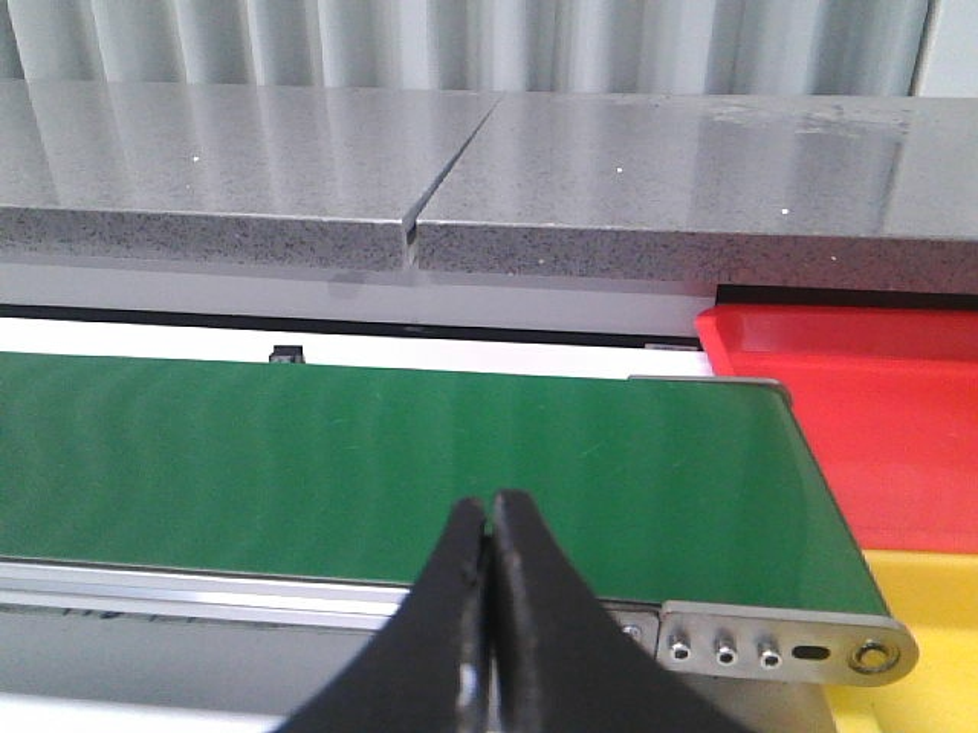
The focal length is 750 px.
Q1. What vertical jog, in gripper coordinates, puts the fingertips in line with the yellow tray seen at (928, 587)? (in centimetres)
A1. 14 down

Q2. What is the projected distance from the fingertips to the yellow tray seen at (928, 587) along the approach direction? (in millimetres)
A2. 171

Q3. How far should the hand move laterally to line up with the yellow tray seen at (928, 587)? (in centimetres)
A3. 19 right

